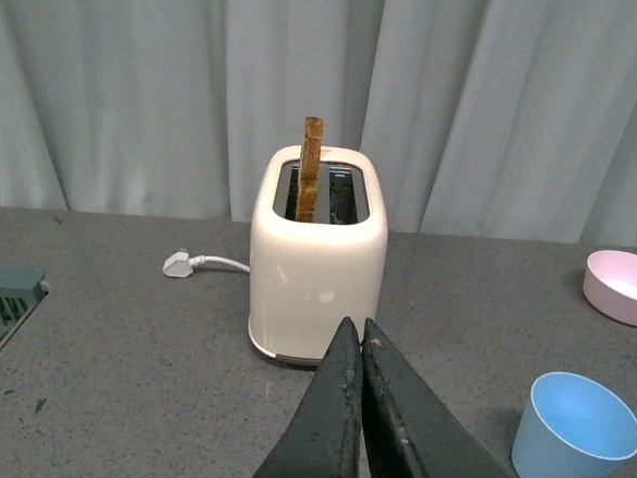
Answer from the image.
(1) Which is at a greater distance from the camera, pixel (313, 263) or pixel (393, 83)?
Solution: pixel (393, 83)
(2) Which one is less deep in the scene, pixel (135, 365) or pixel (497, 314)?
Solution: pixel (135, 365)
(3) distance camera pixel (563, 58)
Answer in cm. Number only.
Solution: 57.0
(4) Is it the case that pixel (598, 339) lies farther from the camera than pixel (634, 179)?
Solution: No
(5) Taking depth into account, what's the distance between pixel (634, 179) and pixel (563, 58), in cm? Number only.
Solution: 24.1
